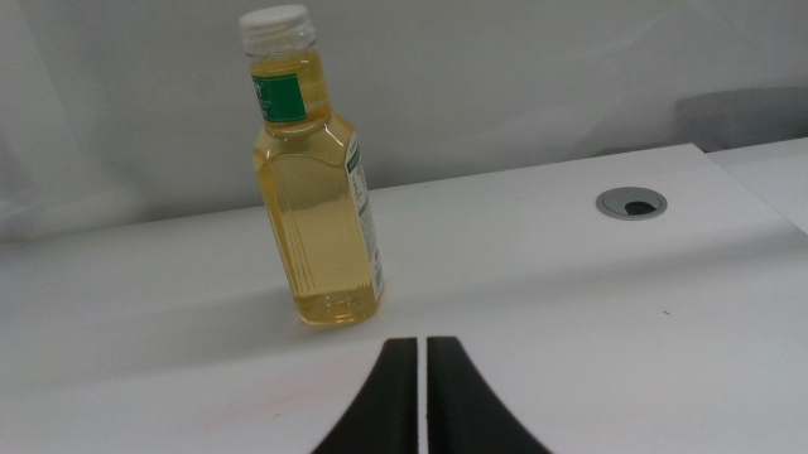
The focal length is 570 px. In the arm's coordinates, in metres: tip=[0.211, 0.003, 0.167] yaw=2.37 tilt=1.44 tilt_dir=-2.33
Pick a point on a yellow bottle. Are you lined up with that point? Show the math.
Yellow bottle: pixel (316, 189)
Going straight down, the gripper lands: below the picture
Gap right in the picture: about -0.061 m
Gap up in the picture: about 0.211 m
Picture right, in the arm's axes = (cos(yaw), sin(yaw)) = (cos(2.37), sin(2.37)) = (-0.717, 0.697)
Picture up, in the arm's axes = (-sin(yaw), cos(yaw)) = (-0.697, -0.717)
Move = gap right * picture right + gap up * picture up = -0.061 * (-0.717, 0.697) + 0.211 * (-0.697, -0.717) = (-0.103, -0.194) m
Goal = tip + move = (0.211, 0.003) + (-0.103, -0.194) = (0.108, -0.191) m
Length of the move = sqrt((-0.103)^2 + (-0.194)^2) = 0.220 m
Lined up (within 0.02 m)? 0.220 >= 0.02, so no
